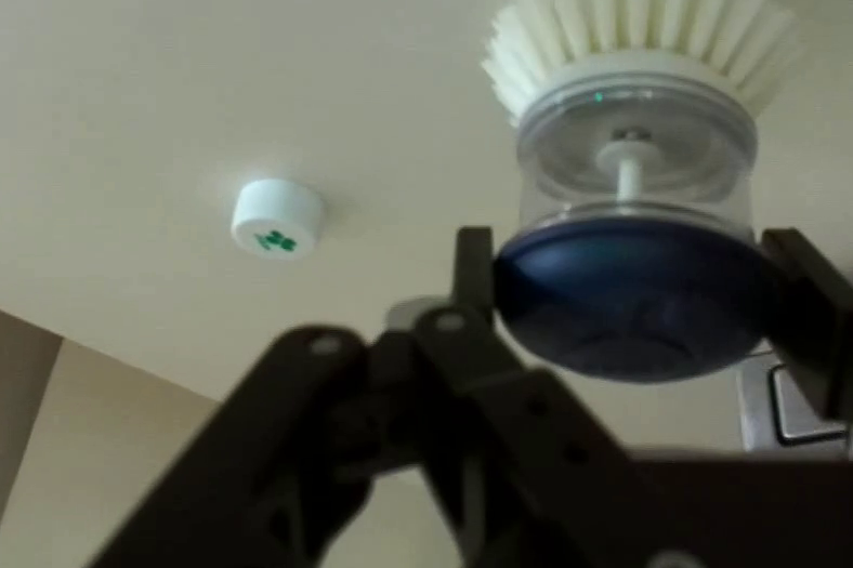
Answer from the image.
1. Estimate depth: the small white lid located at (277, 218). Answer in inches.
Its depth is about 10.7 in.
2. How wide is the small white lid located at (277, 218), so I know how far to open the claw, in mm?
Probably around 31 mm.
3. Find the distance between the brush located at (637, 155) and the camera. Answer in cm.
Somewhere near 15.9 cm.
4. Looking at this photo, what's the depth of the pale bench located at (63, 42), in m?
Roughly 0.225 m from the viewpoint.
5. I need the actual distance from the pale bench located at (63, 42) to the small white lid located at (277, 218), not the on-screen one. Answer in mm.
About 85 mm apart.
